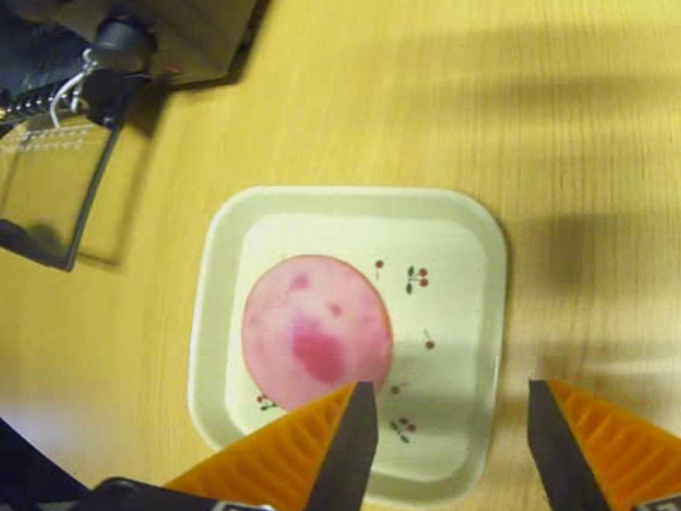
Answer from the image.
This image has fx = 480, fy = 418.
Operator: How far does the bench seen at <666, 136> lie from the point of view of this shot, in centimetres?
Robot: 17.9 centimetres
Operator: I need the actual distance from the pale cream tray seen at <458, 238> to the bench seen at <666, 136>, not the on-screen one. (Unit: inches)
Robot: 4.5 inches
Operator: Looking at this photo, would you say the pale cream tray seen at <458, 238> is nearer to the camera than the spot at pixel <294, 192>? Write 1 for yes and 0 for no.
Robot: 1
